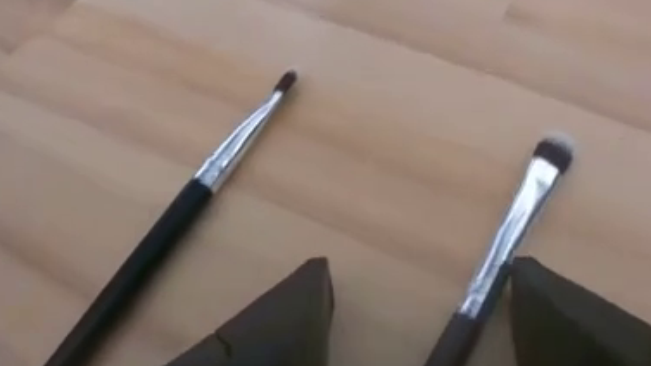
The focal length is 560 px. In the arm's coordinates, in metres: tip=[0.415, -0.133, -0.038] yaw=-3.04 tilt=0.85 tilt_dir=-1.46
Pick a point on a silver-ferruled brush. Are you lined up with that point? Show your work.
Silver-ferruled brush: at (487, 280)
Spot straight below the gripper: (424, 286)
Error right in the picture ≈ 0.007 m
Error up in the picture ≈ -0.009 m
Picture right, in the arm's axes = (cos(yaw), sin(yaw)) = (cos(-3.04), sin(-3.04)) = (-0.995, -0.101)
Picture up, in the arm's axes = (-sin(yaw), cos(yaw)) = (0.101, -0.995)
Move = error right * picture right + error up * picture up = 0.007 * (-0.995, -0.101) + (-0.009) * (0.101, -0.995) = (-0.008, 0.008) m
Target = tip + move = (0.415, -0.133) + (-0.008, 0.008) = (0.407, -0.125) m
Distance to move = sqrt((-0.008)^2 + 0.008^2) = 0.011 m
Lined up (within 0.02 m)? 0.011 < 0.02, so yes
